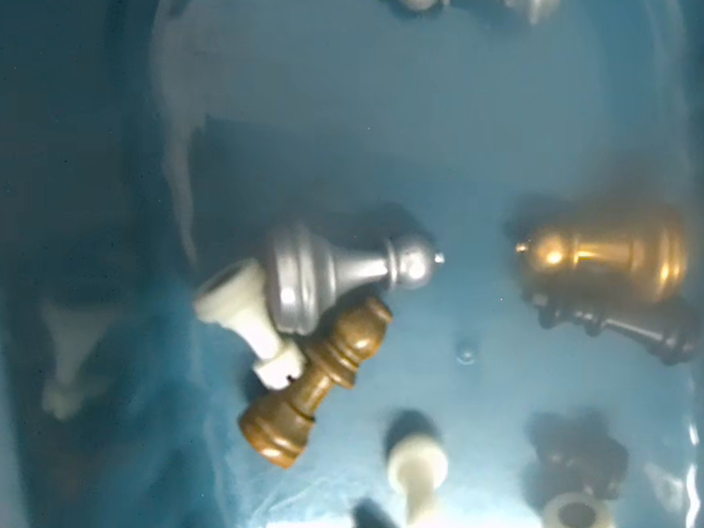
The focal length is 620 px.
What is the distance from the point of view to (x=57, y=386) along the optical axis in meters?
0.117

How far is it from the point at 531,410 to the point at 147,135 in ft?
0.386

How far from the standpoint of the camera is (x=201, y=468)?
0.169 meters

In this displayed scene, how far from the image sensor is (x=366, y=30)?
155mm

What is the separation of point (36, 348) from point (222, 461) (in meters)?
0.071

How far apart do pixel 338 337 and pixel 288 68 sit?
0.206 ft

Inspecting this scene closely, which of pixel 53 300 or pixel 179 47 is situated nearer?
pixel 53 300

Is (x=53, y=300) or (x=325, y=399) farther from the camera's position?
(x=325, y=399)

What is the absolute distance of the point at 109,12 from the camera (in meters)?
0.139

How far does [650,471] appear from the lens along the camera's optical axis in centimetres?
17.3

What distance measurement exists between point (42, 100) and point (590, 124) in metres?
0.123

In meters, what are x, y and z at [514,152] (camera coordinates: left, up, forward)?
(-0.044, 0.028, 0.160)

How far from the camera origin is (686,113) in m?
0.154

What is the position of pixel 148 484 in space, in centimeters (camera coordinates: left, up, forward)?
(4.1, -4.3, 14.9)

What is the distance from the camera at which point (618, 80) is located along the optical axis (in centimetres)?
15.6

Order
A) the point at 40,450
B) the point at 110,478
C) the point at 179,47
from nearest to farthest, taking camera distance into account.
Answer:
the point at 40,450
the point at 110,478
the point at 179,47

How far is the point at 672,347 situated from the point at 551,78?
79 millimetres

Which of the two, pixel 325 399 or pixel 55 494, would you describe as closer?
pixel 55 494

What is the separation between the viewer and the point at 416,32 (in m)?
0.155

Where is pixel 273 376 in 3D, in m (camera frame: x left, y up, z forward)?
(0.017, -0.025, 0.161)

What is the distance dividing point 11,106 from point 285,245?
0.056m

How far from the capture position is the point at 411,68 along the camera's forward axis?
0.157 meters

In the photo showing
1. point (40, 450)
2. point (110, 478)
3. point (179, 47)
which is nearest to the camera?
point (40, 450)
